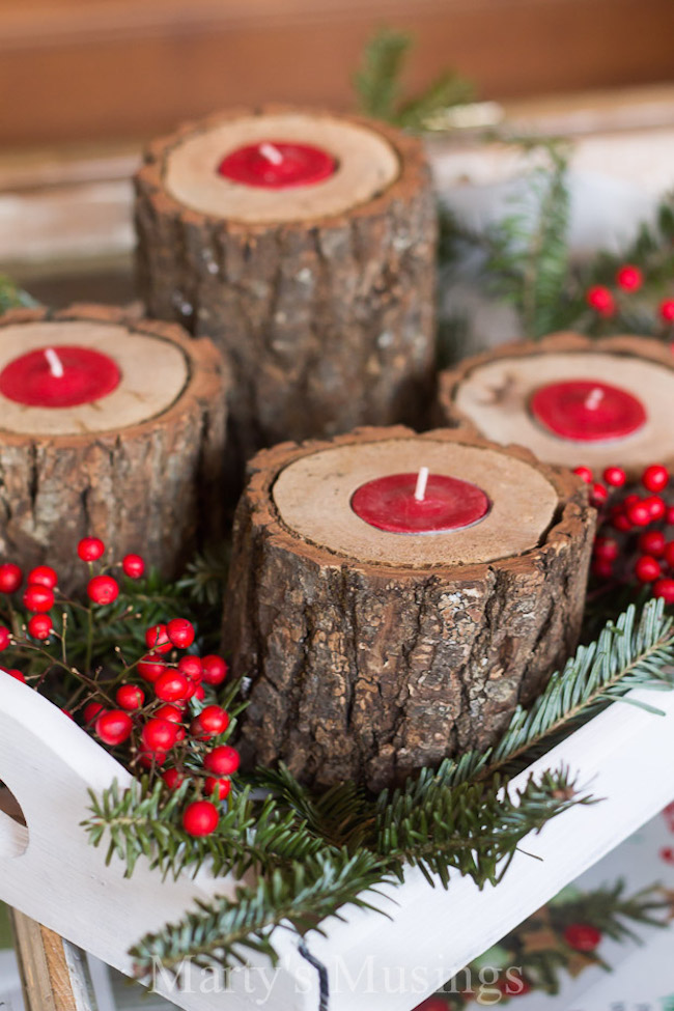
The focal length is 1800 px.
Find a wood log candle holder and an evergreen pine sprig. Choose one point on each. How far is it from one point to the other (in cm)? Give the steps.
Wood log candle holder: at (399, 598), depth ≈ 48.5 cm
Evergreen pine sprig: at (263, 913), depth ≈ 44.4 cm
Gap in the image plane ≈ 8.3 cm
Depth gap = 48.5 − 44.4 = 4.1 cm
Straight-line distance = √(gap in the image plane² + depth gap²) = √(8.3² + 4.1²) = 9.3 cm
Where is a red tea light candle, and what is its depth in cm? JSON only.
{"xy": [420, 503], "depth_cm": 51.3}
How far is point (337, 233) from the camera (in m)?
0.610
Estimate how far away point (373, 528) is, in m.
0.507
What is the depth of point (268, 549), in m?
0.498
